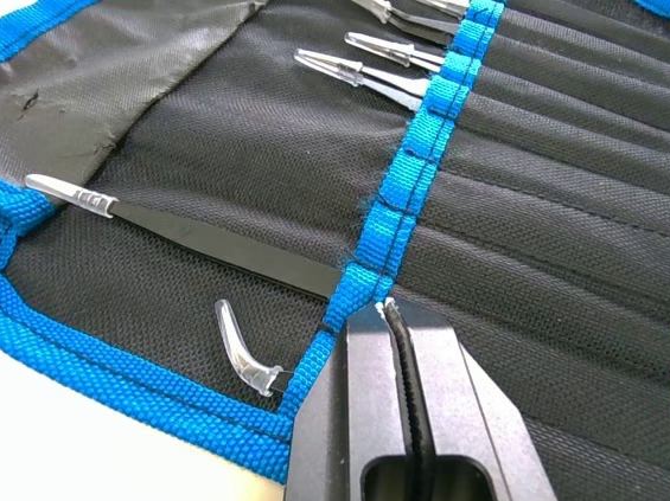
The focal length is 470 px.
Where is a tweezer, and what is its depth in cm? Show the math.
Pixel: (228, 248)
Edges: (26, 176), (335, 285)
Size in pixels = sqrt((335 - 26)^2 + (285 - 176)^2) = 328 px
Actual size ≈ 8.2 cm
Depth = focal length * actual size / size in pixels = 470 * 8.2 / 328 = 11.7 cm
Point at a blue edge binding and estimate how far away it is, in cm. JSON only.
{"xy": [251, 437], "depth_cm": 9.0}
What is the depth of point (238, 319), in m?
0.105
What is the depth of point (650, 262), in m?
0.115
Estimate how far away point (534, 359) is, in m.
0.104
